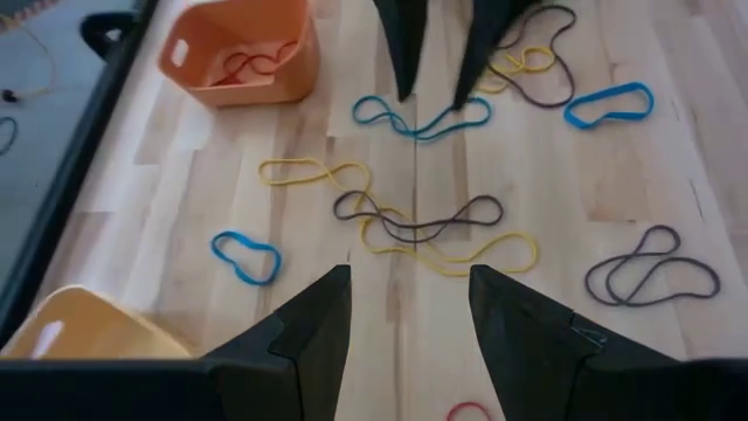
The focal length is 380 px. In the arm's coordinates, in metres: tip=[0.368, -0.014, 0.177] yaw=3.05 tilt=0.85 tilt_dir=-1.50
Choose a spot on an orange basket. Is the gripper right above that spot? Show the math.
Orange basket: at (224, 29)
Where the gripper would land: (439, 359)
Offset right in the picture ≈ -0.211 m
Offset up in the picture ≈ 0.349 m
Picture right, in the arm's axes = (cos(yaw), sin(yaw)) = (cos(3.05), sin(3.05)) = (-0.996, 0.091)
Picture up, in the arm's axes = (-sin(yaw), cos(yaw)) = (-0.091, -0.996)
Move = offset right × picture right + offset up × picture up = -0.211 × (-0.996, 0.091) + 0.349 × (-0.091, -0.996) = (0.178, -0.367) m
Goal = tip + move = (0.368, -0.014) + (0.178, -0.367) = (0.546, -0.381) m
Length of the move = √(0.178² + (-0.367)²) = 0.408 m
Lined up (within 0.02 m)? 0.408 ≥ 0.02, so no
